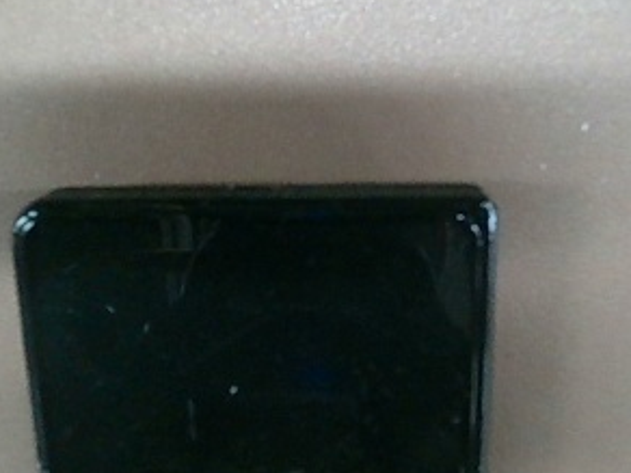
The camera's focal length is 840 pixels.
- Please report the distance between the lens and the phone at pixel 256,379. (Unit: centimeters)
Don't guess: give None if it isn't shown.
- 13.0 cm
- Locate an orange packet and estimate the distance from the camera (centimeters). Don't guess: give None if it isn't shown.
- None
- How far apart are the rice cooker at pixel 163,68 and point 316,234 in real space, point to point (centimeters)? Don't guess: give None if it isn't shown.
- None
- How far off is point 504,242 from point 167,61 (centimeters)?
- 6.1 cm
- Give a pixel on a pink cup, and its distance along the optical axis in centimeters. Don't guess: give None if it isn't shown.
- None
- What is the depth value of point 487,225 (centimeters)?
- 12.4 cm
